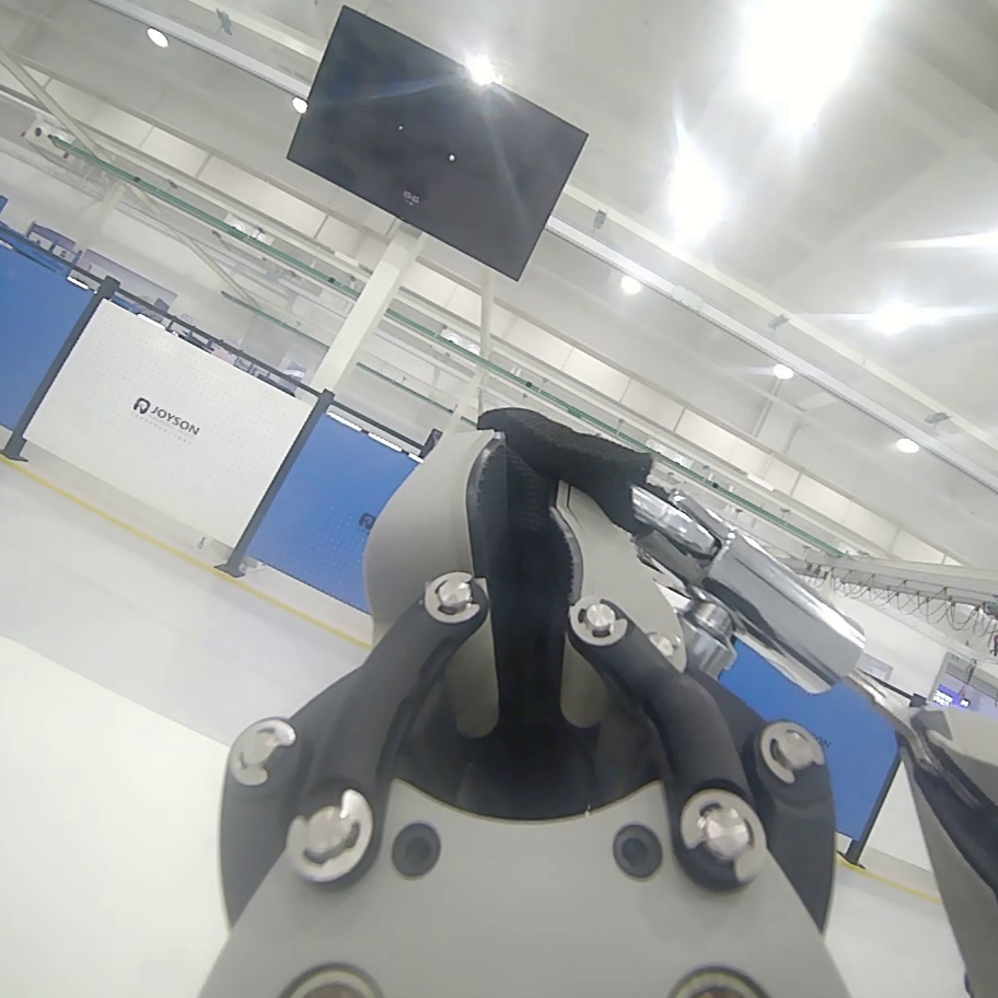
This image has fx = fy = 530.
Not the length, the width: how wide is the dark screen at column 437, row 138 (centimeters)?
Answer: Roughly 97.0 centimeters
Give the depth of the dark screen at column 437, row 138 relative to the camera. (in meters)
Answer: Roughly 3.296 meters
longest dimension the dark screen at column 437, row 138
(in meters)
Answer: Roughly 1.764 meters
